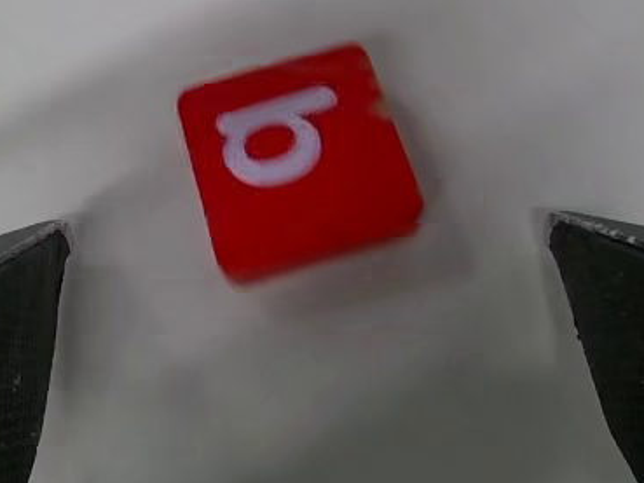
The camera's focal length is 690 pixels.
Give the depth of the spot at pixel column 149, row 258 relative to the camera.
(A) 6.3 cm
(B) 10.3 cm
B
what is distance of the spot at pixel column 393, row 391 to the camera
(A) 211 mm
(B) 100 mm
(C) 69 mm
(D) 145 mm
B
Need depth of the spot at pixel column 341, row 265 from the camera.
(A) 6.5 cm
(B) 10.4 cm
B
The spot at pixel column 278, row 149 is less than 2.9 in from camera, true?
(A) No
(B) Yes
A
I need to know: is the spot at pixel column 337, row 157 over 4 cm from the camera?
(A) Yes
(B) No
A
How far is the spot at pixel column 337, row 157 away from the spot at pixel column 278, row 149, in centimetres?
0.9 cm
